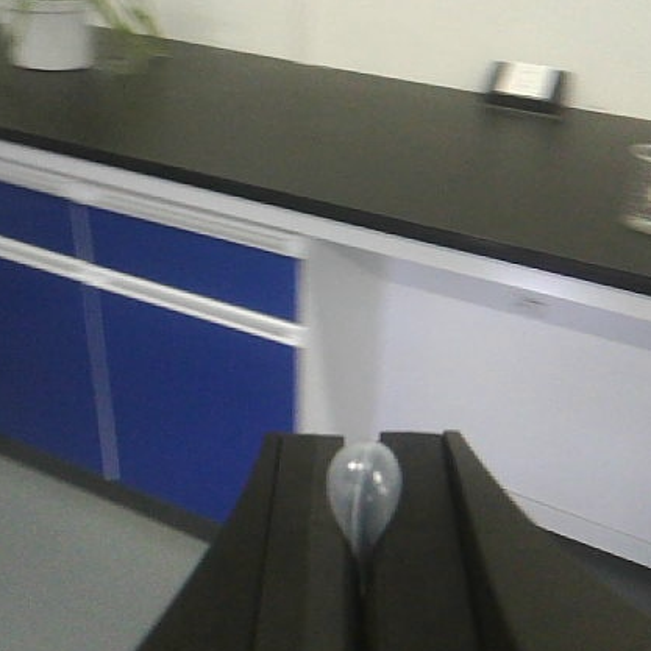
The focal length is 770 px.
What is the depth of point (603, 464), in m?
1.413
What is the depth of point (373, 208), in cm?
99.4
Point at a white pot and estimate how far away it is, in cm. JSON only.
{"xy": [50, 36], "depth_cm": 141.8}
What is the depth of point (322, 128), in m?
1.265
